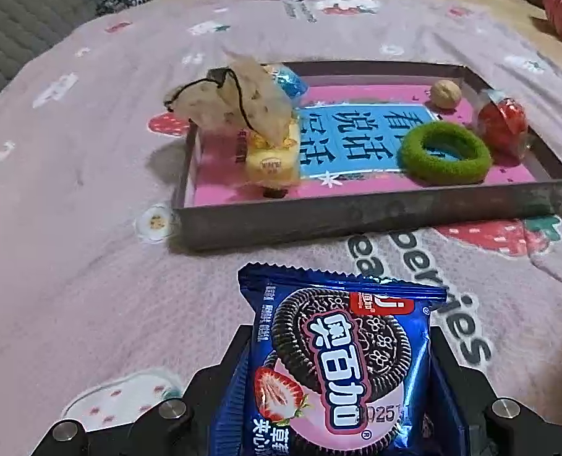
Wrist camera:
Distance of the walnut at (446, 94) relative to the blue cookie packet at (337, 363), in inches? Roughly 13.8 in
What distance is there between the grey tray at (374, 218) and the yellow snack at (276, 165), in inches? Roughly 3.1 in
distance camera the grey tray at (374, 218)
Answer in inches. Roughly 9.9 in
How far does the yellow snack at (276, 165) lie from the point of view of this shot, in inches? Roughly 10.5 in
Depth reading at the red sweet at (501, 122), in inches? Roughly 11.1 in
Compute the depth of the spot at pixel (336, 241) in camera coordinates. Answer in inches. Roughly 10.1 in
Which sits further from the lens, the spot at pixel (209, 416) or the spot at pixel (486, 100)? The spot at pixel (486, 100)
